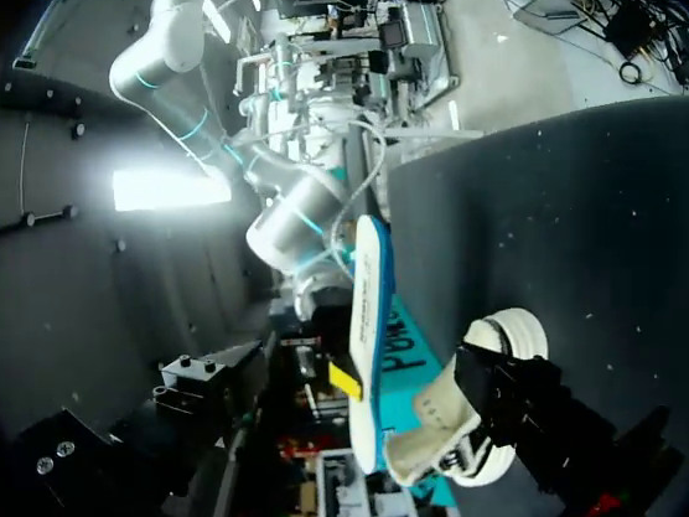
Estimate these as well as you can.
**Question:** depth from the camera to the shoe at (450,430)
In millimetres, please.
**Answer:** 251

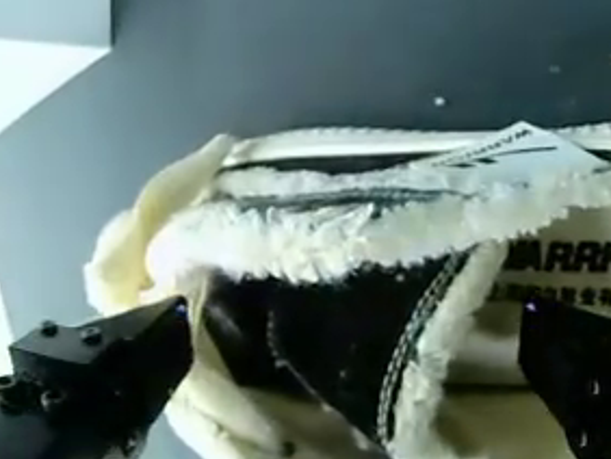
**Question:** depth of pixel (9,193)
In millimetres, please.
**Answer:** 402

